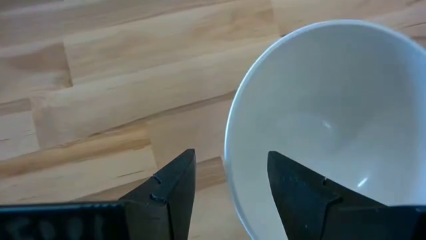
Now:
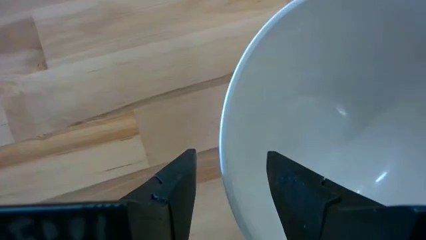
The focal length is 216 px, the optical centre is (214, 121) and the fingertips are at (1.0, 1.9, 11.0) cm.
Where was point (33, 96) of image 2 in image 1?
[59, 109]
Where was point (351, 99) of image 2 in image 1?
[338, 116]
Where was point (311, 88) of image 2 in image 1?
[303, 105]
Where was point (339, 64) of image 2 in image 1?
[327, 86]
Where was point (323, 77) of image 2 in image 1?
[313, 97]
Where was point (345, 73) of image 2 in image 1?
[332, 94]
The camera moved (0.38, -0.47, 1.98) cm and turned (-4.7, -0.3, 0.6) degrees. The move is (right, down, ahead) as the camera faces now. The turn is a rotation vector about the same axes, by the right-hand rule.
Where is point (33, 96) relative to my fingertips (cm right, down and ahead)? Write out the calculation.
Same point in image 1: (59, 109)
Lens distortion: small
With the camera's turn undone = (59, 109) rotated by (4.7, 0.3, -0.6) degrees = (59, 93)
Parallax in x = 59 - 33 = 26 px
Pixels from centre = 59 - 214 = -155 px
Depth = (focal length * move right - pixels from centre * move ahead) / parallax = (216 * 0.38 - (-155) * 1.98) / 26 = (82.08 - (-306.9)) / 26 = 388.98 / 26 = 15.0 cm
Right of the camera ~ -12.8 cm
Down from the camera ~ -1.8 cm
Offset = (right, down, depth) - fingertips = (-12.8, -1.8, 15.0) - (1.0, 1.9, 11.0) = (-13.8, -3.7, 4.0) cm
Would closing now pinch that exact spot? no
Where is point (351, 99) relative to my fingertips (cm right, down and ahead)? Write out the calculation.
Same point in image 1: (338, 116)
Lens distortion: small
With the camera's turn undone = (338, 116) rotated by (4.7, 0.3, -0.6) degrees = (340, 97)
Parallax in x = 340 - 351 = -11 px
Pixels from centre = 340 - 214 = 126 px
Depth = (focal length * move right - pixels from centre * move ahead) / parallax = (216 * 0.38 - 126 * 1.98) / (-11) = (82.08 - 249.48) / (-11) = -167.4 / (-11) = 15.2 cm
Right of the camera = (x - centre x) * depth / focal length = (351 - 214) * 15.2 / 216 = 9.6 cm
Down from the camera = (y - centre y) * depth / focal length = (99 - 121) * 15.2 / 216 = -1.5 cm
Offset = (right, down, depth) - fingertips = (9.6, -1.5, 15.2) - (1.0, 1.9, 11.0) = (8.6, -3.4, 4.2) cm
Would closing now pinch that exact spot? no
